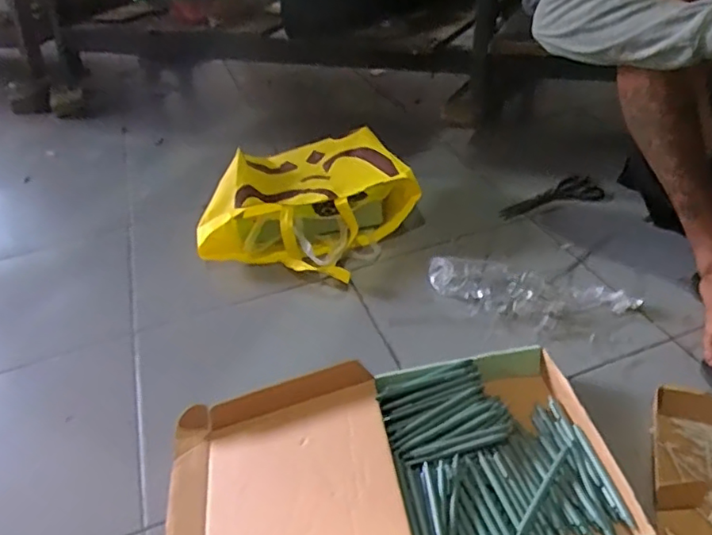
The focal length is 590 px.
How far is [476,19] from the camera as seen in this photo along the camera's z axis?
4.666 feet

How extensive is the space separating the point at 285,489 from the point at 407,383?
0.217 m

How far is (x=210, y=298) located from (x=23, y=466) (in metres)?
0.403

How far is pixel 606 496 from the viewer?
70.6 centimetres

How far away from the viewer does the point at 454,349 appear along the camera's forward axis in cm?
97.0

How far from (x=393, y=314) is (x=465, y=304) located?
125 mm

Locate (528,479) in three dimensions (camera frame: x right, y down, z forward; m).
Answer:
(0.214, 0.263, 0.737)

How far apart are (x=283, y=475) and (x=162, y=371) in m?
0.337

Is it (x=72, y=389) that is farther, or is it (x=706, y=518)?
(x=72, y=389)

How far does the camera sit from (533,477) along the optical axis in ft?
2.424

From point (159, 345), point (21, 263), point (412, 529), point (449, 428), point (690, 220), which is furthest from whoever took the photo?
point (21, 263)

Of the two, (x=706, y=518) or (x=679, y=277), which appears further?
(x=679, y=277)

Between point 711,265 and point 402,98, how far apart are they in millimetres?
1439

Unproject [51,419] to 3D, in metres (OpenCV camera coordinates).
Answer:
(-0.473, 0.236, 0.923)

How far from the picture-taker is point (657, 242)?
44.08 inches

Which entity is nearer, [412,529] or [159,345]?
[412,529]

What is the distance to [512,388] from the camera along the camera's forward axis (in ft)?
2.794

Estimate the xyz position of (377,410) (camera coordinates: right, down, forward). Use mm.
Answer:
(29, 194, 807)

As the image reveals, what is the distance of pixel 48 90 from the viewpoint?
2348mm

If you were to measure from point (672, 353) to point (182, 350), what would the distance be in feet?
2.591

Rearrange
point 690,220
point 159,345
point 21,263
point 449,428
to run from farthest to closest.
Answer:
point 21,263, point 159,345, point 690,220, point 449,428

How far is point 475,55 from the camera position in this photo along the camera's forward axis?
1.465 meters

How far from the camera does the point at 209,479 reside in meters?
0.802
